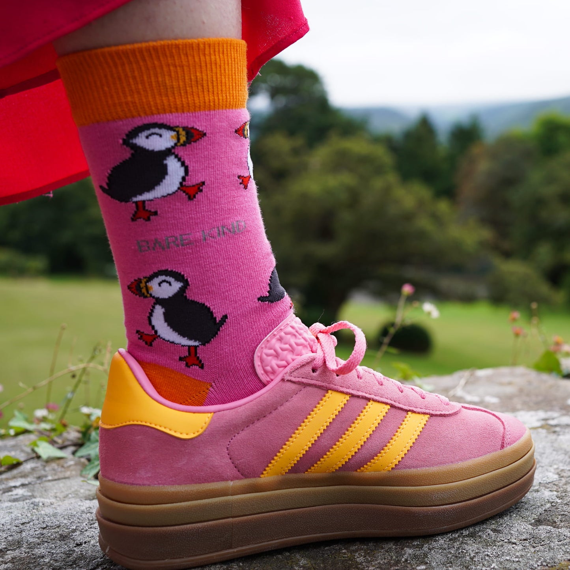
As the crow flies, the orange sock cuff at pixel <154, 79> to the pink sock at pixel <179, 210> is 7.3 cm.
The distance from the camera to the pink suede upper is 53.7 cm.
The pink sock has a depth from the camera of 50.5 cm.
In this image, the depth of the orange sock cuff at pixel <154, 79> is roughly 48.6 cm.
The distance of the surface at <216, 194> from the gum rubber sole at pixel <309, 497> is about 19.2 cm.
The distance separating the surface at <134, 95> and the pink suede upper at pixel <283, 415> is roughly 20.6 cm.
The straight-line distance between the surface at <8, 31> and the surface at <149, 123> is 8.6 cm.
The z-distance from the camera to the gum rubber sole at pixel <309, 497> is 54.2 cm.
